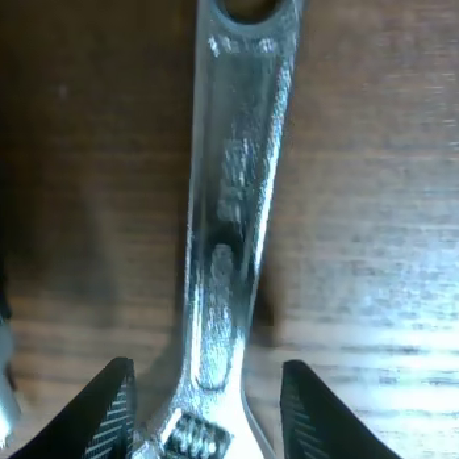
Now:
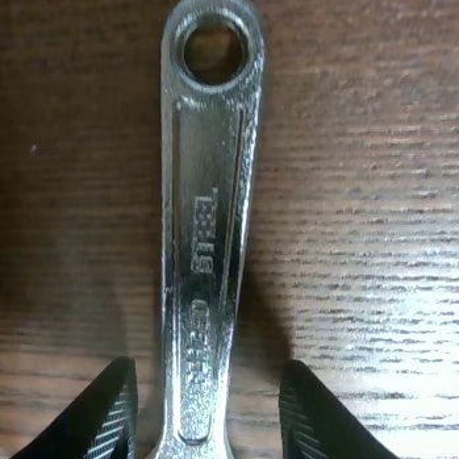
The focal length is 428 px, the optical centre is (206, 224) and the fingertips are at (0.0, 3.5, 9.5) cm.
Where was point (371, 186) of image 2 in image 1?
[400, 135]
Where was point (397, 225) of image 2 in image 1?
[424, 176]
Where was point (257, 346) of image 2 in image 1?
[276, 296]
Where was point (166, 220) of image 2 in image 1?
[193, 166]
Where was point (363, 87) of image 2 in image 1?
[400, 30]
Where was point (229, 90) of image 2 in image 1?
[265, 30]
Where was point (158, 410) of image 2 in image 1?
[175, 358]
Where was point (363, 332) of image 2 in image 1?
[382, 283]
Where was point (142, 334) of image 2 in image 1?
[164, 282]
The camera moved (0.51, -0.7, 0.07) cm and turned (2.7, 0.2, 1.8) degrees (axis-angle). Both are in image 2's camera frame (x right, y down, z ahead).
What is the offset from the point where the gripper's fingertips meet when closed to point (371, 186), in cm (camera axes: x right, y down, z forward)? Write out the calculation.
Match in image 1: (400, 135)
Lens distortion: small
Corrected for the turn = (400, 135) rotated by (-2.7, -0.2, -1.8) degrees = (394, 150)
Disparity in y = 150 - 186 = -36 px
Pixels from centre = 150 - 224 = -74 px
Depth = (focal length * move down - pixels from centre * move ahead) / disparity = (428 * (-0.7) - (-74) * 0.07) / (-36) = (-299.6 - (-5.18)) / (-36) = -294.42 / (-36) = 8.2 cm
Right of the camera = (x - centre x) * depth / focal length = (371 - 206) * 8.2 / 428 = 3.2 cm
Down from the camera = (y - centre y) * depth / focal length = (186 - 224) * 8.2 / 428 = -0.7 cm
From the fingertips = (right, down, depth) - fingertips = (3.2, -0.7, 8.2) - (0.0, 3.5, 9.5) = (3.2, -4.2, -1.3) cm
Would closing now pinch that exact spot? no
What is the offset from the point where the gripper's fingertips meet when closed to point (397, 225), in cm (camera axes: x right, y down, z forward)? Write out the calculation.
Match in image 1: (424, 176)
Lens distortion: small
Corrected for the turn = (424, 176) rotated by (-2.7, -0.2, -1.8) degrees = (420, 190)
Disparity in y = 190 - 225 = -35 px
Pixels from centre = 190 - 224 = -34 px
Depth = (focal length * move down - pixels from centre * move ahead) / disparity = (428 * (-0.7) - (-34) * 0.07) / (-35) = (-299.6 - (-2.38)) / (-35) = -297.22 / (-35) = 8.5 cm
Right of the camera = (x - centre x) * depth / focal length = (397 - 206) * 8.5 / 428 = 3.8 cm
Down from the camera = (y - centre y) * depth / focal length = (225 - 224) * 8.5 / 428 = 0.0 cm
From the fingertips = (right, down, depth) - fingertips = (3.8, 0.0, 8.5) - (0.0, 3.5, 9.5) = (3.8, -3.5, -1.0) cm
Would closing now pinch that exact spot? no
